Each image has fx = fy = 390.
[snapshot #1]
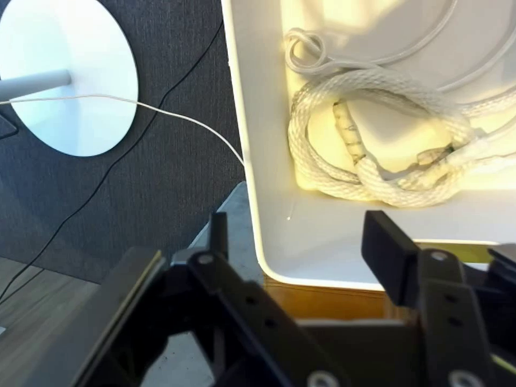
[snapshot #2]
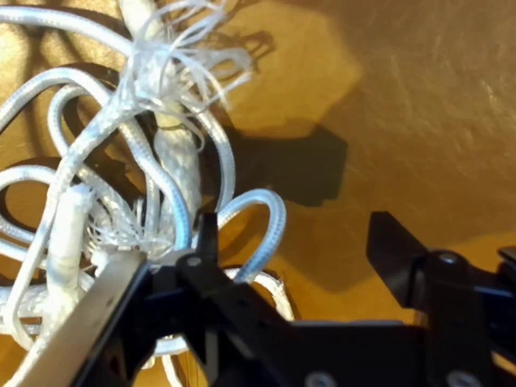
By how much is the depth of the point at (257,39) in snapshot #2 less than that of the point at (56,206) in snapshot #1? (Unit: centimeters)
136 centimetres
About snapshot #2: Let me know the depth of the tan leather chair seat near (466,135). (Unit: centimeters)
19 centimetres
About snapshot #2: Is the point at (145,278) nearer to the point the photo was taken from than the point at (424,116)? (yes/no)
yes
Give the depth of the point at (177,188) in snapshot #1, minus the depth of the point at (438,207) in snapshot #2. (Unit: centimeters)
113 centimetres
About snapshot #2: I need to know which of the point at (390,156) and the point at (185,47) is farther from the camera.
the point at (390,156)
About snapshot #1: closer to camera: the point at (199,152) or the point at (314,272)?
the point at (314,272)
